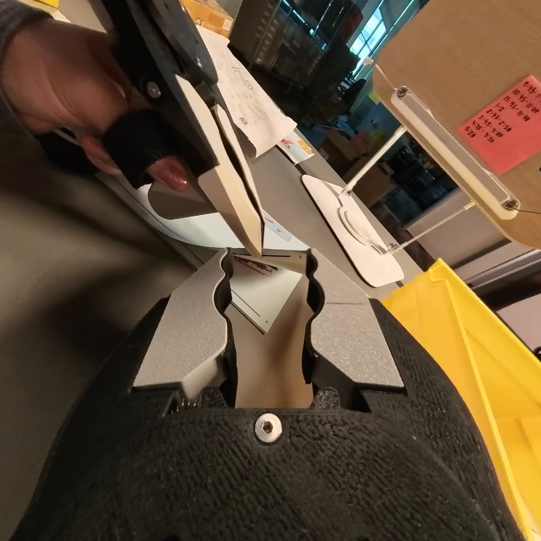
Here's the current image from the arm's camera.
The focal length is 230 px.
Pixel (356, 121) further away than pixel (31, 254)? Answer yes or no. yes
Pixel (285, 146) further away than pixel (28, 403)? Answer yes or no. yes
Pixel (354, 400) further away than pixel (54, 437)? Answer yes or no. no
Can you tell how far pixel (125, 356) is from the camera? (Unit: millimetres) 70 mm
